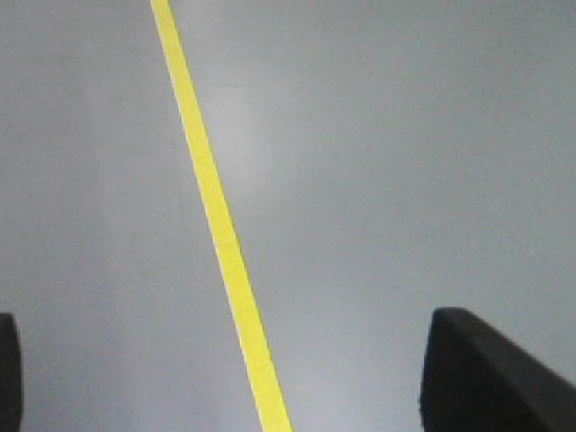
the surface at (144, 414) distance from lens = 113 cm.
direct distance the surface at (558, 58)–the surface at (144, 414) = 151 cm.
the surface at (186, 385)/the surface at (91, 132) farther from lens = The surface at (91, 132).
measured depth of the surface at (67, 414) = 112 cm.
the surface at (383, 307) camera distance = 135 cm.
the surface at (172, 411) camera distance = 115 cm.
